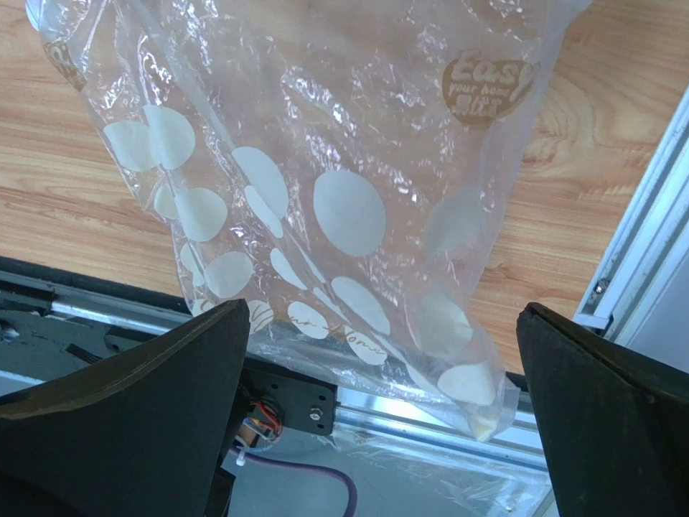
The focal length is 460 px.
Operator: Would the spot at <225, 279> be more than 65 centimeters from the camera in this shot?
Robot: no
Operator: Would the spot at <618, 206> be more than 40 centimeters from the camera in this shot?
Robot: no
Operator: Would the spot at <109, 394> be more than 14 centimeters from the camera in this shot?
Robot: no
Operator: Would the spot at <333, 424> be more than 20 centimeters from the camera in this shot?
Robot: yes
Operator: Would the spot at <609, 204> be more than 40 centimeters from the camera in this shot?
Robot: no
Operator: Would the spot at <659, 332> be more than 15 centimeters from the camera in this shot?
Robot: yes
